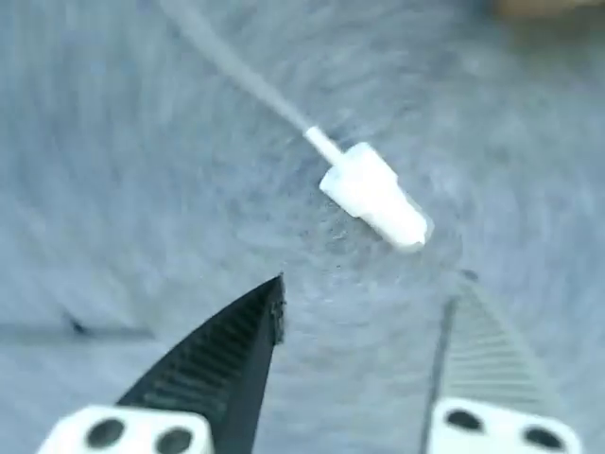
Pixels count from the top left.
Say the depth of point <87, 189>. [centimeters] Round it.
18 centimeters.
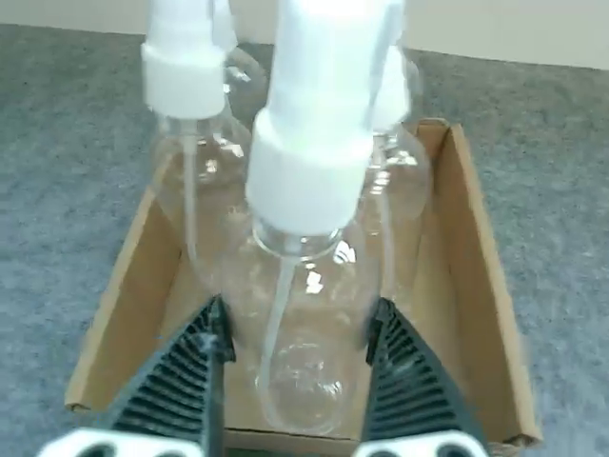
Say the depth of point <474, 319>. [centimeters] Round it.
18 centimeters.
